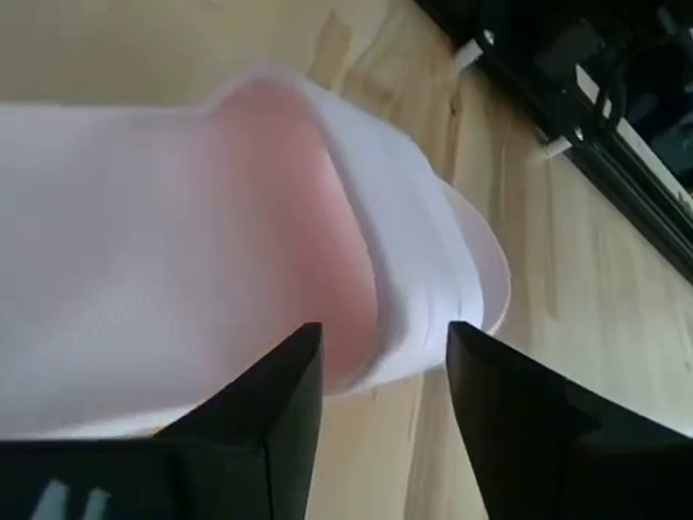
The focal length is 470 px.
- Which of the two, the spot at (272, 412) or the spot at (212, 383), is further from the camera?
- Of the spot at (272, 412) and the spot at (212, 383), the more distant from the viewpoint is the spot at (212, 383).
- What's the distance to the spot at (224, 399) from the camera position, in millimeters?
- From the lens, the spot at (224, 399) is about 68 millimeters away.
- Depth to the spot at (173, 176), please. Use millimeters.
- Measured from the camera, the spot at (173, 176) is 141 millimeters away.
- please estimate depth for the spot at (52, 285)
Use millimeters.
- Measured from the camera, the spot at (52, 285) is 111 millimeters away.
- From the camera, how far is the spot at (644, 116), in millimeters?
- Relative to the camera, the spot at (644, 116) sits at a depth of 2806 millimeters.
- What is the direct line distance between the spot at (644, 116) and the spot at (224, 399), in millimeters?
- Taking depth into account, the spot at (644, 116) and the spot at (224, 399) are 3406 millimeters apart.
